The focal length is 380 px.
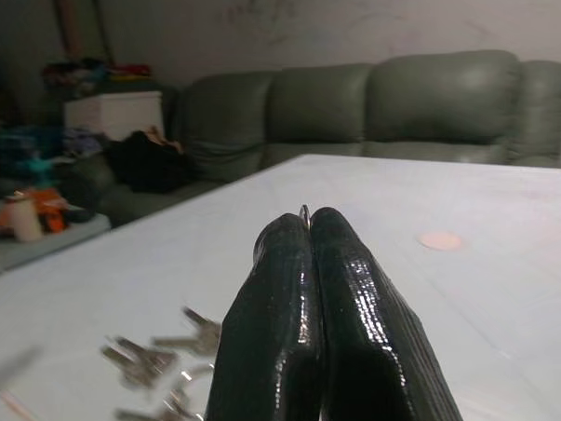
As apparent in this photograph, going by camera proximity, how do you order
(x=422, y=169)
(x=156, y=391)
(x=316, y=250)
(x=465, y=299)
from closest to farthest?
(x=316, y=250)
(x=156, y=391)
(x=465, y=299)
(x=422, y=169)

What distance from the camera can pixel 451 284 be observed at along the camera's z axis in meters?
0.33

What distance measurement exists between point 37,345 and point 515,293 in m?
0.39

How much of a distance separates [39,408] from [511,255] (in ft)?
1.35

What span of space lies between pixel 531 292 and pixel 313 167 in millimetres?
547

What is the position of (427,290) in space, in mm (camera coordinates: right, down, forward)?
(128, 69, 326)

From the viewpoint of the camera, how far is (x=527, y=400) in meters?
0.21

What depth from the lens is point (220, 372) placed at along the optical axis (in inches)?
2.41

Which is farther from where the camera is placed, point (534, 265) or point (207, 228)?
point (207, 228)

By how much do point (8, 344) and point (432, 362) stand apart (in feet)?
1.12

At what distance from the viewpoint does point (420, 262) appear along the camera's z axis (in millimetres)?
372

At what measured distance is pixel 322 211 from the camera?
96mm

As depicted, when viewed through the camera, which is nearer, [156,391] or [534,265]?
[156,391]

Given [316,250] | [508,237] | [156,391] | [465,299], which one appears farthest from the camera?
[508,237]

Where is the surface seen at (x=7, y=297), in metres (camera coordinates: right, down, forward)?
(-0.261, 0.083, 0.359)

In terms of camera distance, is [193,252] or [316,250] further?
[193,252]

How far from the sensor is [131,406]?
0.23 meters

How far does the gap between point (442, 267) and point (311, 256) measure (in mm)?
326

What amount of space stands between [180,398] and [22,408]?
0.325 ft

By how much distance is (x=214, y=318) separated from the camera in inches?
12.06

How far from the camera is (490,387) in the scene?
0.736 ft

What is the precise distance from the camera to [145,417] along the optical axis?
0.723 feet

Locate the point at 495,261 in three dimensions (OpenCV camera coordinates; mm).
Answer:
(210, 49, 365)
